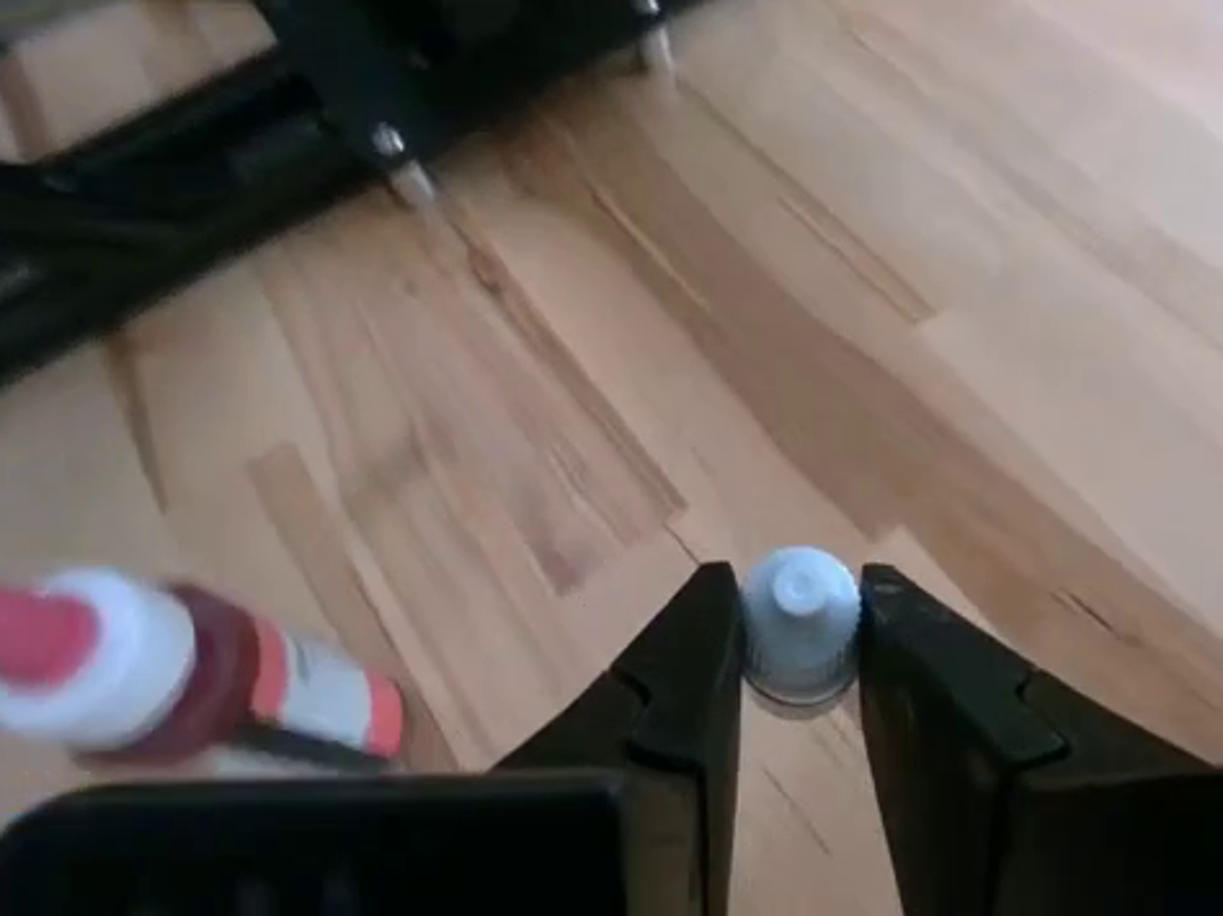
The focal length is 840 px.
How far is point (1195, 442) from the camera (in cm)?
23.4
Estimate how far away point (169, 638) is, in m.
0.14
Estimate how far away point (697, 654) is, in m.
0.08
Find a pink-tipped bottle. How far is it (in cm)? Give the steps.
Location: (132, 672)
Opposite edges: (129, 760), (164, 588)
Span in pixels = √((164 - 129)² + (760 - 588)²) = 176 px
Physical span ≈ 2.9 cm
Depth = focal length · physical span / span in pixels = 840 · 2.9 / 176 = 13.8 cm
